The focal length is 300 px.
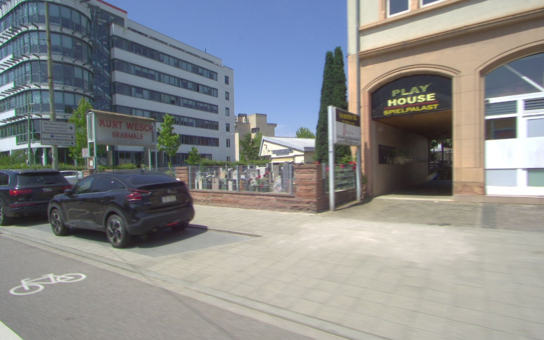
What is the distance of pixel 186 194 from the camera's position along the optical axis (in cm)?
699

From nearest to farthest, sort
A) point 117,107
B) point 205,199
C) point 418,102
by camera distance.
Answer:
point 418,102
point 205,199
point 117,107

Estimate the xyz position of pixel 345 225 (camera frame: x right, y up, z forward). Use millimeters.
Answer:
(1725, -1259, 7137)

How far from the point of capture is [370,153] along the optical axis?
10.7 m

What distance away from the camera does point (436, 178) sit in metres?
21.8

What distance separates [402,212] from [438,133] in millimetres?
9031

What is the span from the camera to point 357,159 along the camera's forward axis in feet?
34.0

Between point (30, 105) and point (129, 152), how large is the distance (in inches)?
653

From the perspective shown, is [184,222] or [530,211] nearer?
[184,222]

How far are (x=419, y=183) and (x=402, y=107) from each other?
8.29m

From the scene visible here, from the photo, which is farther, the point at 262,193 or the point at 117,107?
the point at 117,107

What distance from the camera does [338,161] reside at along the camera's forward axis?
10.9 m

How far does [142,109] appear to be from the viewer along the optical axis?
4516 cm

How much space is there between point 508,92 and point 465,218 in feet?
13.7

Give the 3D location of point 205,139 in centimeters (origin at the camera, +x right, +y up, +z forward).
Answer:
(-1239, 542, 5650)

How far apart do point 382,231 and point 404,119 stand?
6021mm

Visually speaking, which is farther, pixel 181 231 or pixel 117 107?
pixel 117 107

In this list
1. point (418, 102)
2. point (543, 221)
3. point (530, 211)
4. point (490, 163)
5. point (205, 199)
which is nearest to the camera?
point (543, 221)

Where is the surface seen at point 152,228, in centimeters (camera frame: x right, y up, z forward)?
(-243, -115, 612)

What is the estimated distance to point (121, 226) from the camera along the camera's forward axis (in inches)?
235

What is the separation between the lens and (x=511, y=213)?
7308 millimetres

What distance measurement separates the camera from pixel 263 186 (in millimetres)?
9967

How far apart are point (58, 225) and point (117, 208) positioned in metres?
2.91
